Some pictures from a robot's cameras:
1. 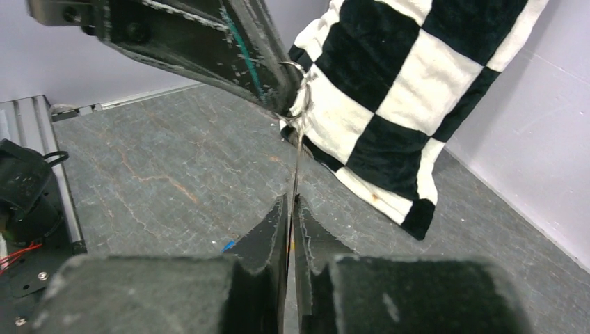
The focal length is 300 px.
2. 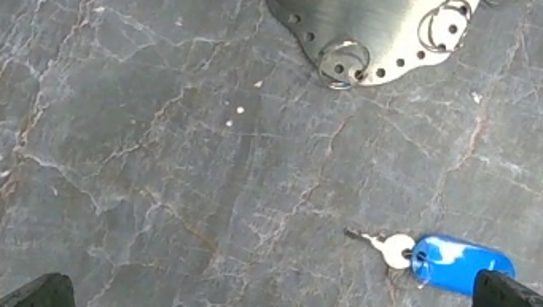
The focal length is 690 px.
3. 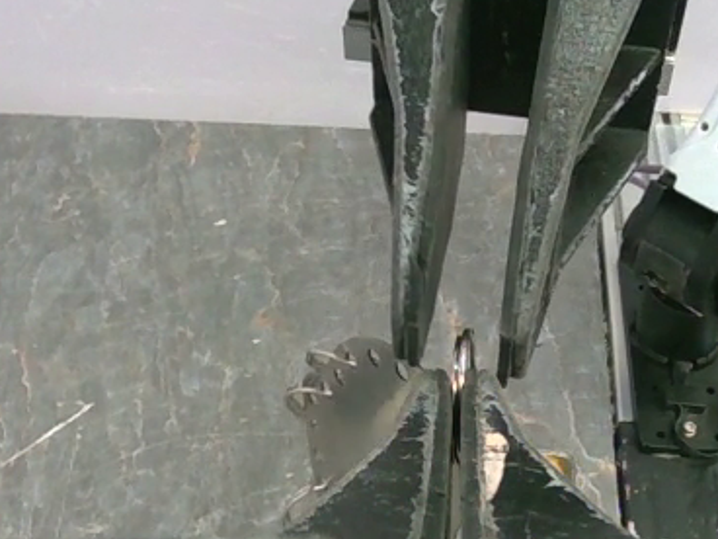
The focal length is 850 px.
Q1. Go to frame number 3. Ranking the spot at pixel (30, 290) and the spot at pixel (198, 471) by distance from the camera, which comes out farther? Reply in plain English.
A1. The spot at pixel (30, 290) is the more distant one.

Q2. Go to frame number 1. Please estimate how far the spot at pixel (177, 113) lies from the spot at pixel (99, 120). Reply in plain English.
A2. Approximately 14 cm.

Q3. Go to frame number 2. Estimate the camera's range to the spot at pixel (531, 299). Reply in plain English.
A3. Around 12 cm.

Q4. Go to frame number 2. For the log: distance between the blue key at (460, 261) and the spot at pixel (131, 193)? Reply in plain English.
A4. Looks like 14 cm.

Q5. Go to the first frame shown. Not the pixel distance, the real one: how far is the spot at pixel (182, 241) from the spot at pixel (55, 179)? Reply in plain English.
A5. About 24 cm, straight-line.

